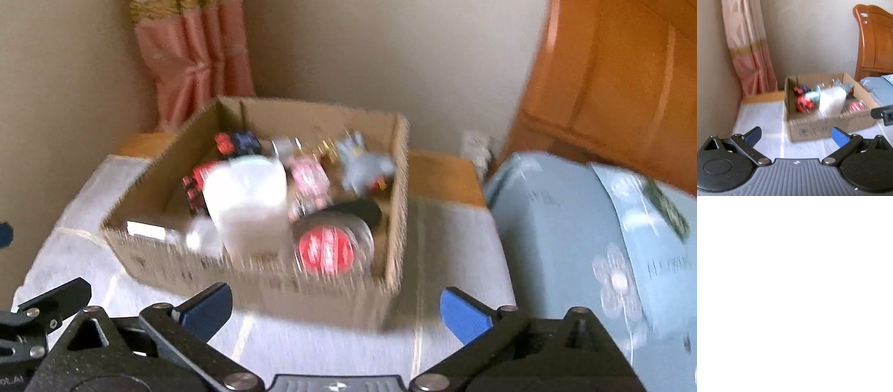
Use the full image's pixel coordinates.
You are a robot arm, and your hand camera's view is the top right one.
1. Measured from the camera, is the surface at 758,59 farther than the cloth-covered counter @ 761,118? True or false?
True
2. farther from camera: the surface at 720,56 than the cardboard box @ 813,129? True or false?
True
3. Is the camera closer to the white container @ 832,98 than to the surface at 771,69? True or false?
True
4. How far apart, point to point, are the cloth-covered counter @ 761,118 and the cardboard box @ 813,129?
Roughly 18.0 centimeters in a straight line.
